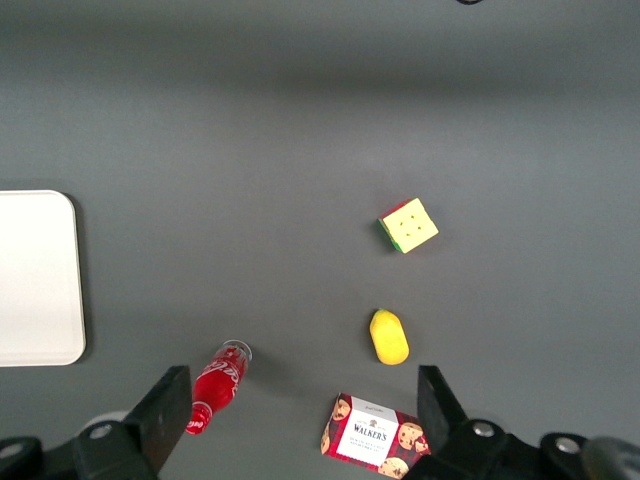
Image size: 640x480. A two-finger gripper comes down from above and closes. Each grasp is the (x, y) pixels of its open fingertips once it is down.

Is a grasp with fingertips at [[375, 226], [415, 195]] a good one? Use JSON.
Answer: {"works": true}

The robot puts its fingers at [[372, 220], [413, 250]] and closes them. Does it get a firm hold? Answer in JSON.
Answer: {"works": true}

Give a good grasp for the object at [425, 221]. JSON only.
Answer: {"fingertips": [[382, 239], [431, 216]]}

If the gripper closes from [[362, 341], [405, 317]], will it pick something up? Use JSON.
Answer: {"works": true}

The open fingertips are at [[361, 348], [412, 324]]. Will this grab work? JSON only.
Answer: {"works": true}

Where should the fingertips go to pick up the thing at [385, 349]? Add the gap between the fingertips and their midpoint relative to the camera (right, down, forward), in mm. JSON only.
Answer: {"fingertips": [[365, 341], [407, 327]], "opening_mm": 67, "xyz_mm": [94, 142, 580]}

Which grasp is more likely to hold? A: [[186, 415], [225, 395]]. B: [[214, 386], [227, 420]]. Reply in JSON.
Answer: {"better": "A", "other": "slips"}

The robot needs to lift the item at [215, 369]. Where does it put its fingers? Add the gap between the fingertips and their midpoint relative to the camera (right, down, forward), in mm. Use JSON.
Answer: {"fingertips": [[197, 392], [210, 426]], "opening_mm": 44, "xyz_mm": [-143, 200, 452]}

